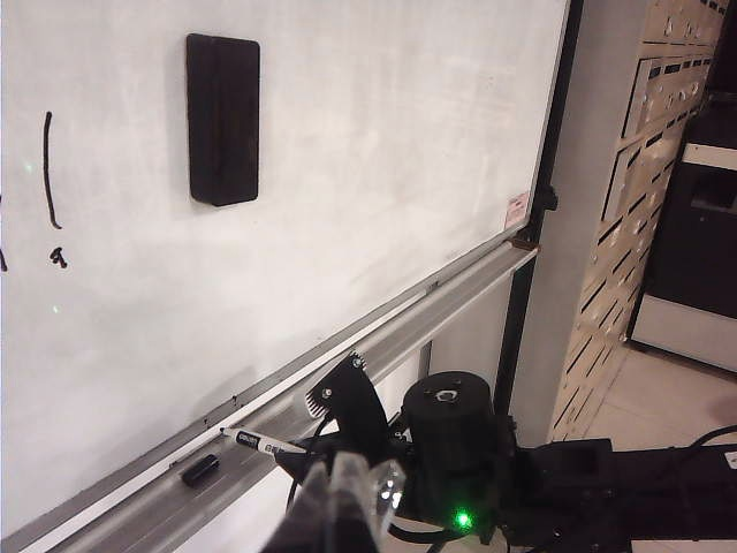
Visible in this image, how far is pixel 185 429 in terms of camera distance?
501mm

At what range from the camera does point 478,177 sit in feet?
2.92

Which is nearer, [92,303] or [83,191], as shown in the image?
[83,191]

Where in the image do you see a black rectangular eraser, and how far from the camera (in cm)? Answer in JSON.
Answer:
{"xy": [222, 119], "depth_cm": 39.6}

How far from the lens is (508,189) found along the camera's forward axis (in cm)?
103.0

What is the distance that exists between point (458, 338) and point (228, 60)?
3.695 ft

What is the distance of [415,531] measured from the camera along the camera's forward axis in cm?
40.7

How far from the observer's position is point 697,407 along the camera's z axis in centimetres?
217.8

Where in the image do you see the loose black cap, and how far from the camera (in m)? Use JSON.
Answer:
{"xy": [199, 468], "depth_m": 0.494}

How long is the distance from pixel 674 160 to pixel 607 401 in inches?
38.79

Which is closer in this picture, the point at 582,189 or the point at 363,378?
the point at 363,378

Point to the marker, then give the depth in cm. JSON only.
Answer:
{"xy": [256, 441], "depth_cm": 50.5}

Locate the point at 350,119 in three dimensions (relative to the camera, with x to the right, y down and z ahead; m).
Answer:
(-0.029, -0.169, 0.556)

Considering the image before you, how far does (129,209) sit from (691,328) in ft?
8.44

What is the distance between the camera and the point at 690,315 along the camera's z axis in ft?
7.73

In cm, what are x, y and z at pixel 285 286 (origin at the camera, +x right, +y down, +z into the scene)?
(-9.9, 0.9, 55.4)

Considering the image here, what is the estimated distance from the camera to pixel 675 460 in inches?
13.97

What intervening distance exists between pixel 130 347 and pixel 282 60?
27.2 cm

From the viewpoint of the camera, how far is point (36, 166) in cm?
32.0

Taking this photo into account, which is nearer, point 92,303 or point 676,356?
point 92,303
